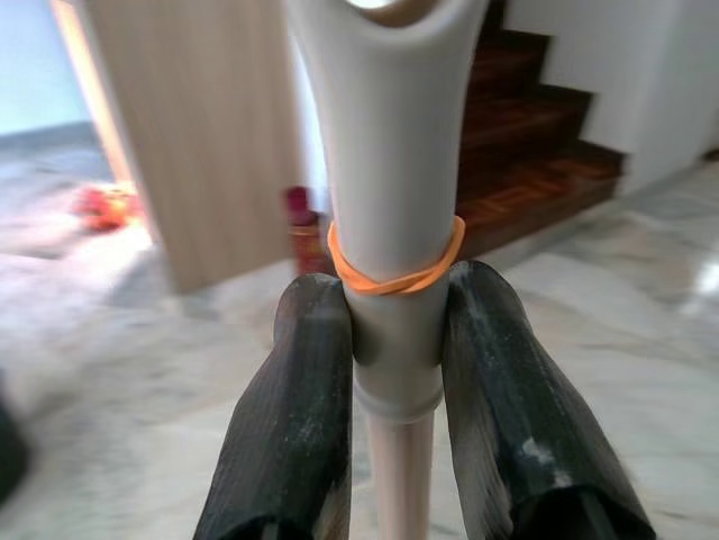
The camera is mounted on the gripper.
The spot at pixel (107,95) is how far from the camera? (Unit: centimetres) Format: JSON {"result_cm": 104.6}
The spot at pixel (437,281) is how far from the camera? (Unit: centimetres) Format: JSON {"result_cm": 7.7}
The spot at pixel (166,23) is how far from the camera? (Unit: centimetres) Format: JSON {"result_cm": 100.6}
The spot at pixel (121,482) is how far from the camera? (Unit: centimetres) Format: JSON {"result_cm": 91.2}
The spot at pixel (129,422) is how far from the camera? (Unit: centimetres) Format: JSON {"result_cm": 101.0}
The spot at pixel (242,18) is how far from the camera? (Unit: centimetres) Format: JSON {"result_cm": 107.0}
